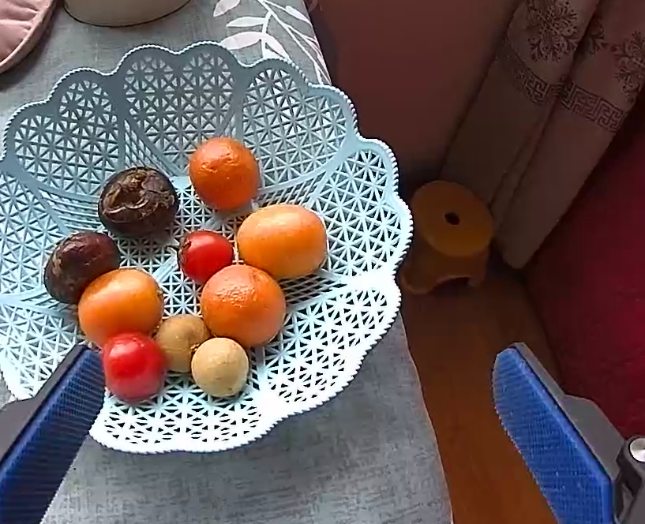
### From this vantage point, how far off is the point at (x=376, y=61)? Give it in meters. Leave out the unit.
0.792

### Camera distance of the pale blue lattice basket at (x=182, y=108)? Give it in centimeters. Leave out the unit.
26.9

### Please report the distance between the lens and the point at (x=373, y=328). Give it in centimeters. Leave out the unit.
20.2

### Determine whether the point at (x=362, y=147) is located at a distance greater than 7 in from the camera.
Yes

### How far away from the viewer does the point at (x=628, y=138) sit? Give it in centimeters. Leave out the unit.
73.9

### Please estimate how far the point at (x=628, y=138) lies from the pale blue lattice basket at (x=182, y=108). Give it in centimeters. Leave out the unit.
80.7

